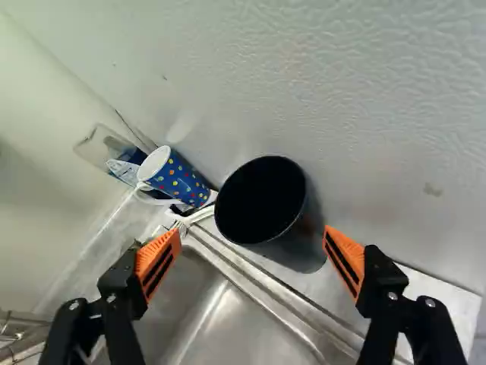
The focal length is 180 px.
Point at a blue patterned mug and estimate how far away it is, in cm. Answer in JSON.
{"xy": [164, 171], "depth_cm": 34.5}
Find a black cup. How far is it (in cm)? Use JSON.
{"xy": [267, 213], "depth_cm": 23.2}
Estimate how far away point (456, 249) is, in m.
0.14
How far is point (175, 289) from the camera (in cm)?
44.7
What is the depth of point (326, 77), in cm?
8.6
